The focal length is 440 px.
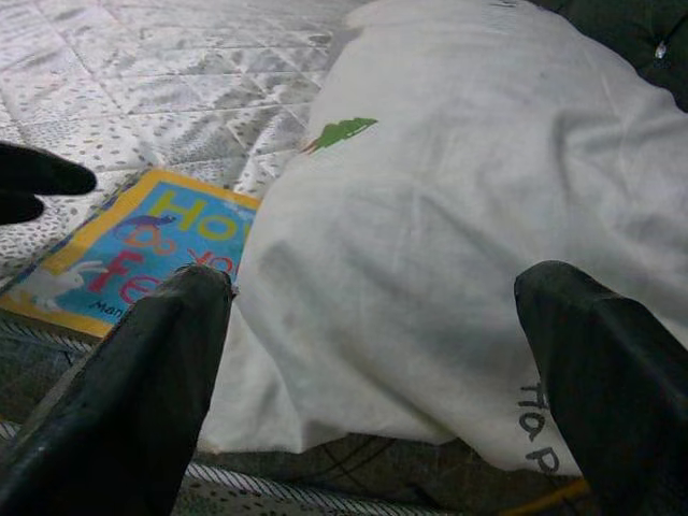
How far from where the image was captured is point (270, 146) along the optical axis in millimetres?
492

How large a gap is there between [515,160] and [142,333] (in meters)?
0.21

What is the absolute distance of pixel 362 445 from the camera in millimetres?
257

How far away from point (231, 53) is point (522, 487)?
2.165 feet

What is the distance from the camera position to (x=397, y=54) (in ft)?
1.13

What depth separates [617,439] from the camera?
0.07m

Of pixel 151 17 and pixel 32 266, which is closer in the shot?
pixel 32 266

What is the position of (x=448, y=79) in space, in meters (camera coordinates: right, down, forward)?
(0.067, -0.112, 0.284)

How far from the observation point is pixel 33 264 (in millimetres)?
293

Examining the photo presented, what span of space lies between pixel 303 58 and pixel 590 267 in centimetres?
62.5

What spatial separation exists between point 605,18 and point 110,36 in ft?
2.13

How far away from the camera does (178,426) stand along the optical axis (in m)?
0.07

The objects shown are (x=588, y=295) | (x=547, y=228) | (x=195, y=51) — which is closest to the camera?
(x=588, y=295)

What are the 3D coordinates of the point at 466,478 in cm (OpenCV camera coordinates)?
(7.1, 13.4, 26.0)

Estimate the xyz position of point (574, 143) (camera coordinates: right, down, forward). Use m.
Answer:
(0.121, -0.058, 0.231)

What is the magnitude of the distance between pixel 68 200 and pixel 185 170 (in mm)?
103

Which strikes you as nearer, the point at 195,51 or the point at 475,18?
the point at 475,18

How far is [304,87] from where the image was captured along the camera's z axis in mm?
625

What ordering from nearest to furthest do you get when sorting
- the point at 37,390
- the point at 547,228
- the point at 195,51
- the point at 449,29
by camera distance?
the point at 547,228
the point at 37,390
the point at 449,29
the point at 195,51

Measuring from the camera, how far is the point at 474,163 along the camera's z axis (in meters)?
0.23

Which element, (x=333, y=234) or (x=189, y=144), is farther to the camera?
(x=189, y=144)

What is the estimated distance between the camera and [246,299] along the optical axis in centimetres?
25.9

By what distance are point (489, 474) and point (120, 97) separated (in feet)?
1.69
